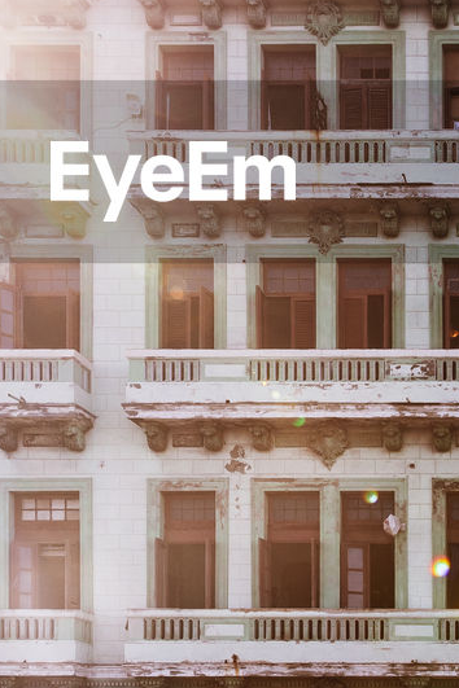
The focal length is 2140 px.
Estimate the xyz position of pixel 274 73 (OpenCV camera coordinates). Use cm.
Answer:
(97, -580, 4565)

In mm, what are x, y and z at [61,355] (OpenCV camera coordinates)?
(-3395, 237, 43319)

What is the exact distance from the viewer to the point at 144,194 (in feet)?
144

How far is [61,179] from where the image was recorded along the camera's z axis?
4443 centimetres

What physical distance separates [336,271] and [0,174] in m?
7.32

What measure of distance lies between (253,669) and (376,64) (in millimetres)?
12903

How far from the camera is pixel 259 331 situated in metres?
45.1

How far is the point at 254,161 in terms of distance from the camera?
44103mm

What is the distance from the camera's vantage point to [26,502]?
147ft

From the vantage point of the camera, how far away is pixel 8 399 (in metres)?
43.3

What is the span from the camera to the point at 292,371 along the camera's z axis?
43.9m

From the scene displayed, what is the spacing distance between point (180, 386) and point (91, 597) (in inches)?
189

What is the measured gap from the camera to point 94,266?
148ft

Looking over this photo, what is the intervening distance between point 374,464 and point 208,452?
343 cm

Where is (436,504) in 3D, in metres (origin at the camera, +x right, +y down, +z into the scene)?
(4.24, 3.28, 44.49)

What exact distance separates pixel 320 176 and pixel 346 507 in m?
6.86

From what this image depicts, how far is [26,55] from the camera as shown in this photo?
1785 inches

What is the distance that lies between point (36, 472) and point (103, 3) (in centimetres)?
1001
